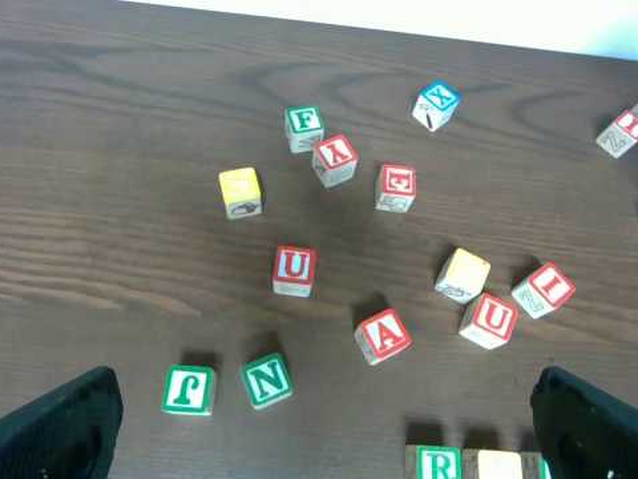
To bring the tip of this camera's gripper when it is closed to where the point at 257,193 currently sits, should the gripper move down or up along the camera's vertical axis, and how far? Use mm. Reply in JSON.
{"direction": "up", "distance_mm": 72}

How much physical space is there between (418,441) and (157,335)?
0.212 m

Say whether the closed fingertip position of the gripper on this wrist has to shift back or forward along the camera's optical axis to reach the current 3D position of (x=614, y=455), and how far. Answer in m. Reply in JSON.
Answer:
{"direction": "back", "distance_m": 0.031}

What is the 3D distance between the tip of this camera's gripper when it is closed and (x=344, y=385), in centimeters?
24.8

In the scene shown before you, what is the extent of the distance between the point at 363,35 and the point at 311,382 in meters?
0.386

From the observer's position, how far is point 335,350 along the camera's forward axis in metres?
0.340

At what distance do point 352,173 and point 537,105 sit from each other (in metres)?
0.237

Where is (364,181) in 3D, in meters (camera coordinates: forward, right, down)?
(0.410, 0.043, -0.055)

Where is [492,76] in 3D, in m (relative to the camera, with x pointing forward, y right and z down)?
(0.484, 0.196, -0.184)

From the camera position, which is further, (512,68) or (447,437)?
(512,68)

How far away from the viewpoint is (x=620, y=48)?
19.91 inches

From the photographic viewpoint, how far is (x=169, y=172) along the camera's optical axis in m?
0.396

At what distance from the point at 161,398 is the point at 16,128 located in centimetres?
29.0

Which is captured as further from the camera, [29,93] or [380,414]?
[29,93]

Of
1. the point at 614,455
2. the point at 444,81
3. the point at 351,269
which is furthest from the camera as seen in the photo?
the point at 444,81

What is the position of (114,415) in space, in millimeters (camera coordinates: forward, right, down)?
(96, -46, 39)

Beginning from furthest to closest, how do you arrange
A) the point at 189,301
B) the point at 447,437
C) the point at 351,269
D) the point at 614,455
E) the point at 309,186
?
1. the point at 309,186
2. the point at 351,269
3. the point at 189,301
4. the point at 447,437
5. the point at 614,455

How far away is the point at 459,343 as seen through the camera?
35.1cm

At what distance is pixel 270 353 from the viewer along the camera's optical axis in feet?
1.099

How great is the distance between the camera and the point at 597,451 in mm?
68

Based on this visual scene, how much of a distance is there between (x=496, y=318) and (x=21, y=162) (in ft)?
1.403

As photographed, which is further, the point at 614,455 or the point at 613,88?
the point at 613,88

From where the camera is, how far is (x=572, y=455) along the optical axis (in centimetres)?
7.6

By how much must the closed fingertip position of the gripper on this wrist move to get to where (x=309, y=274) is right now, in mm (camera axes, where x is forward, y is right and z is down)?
(238, -8, -7)

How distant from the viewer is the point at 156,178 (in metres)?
0.392

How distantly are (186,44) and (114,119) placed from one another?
0.119m

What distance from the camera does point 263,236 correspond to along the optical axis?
377 mm
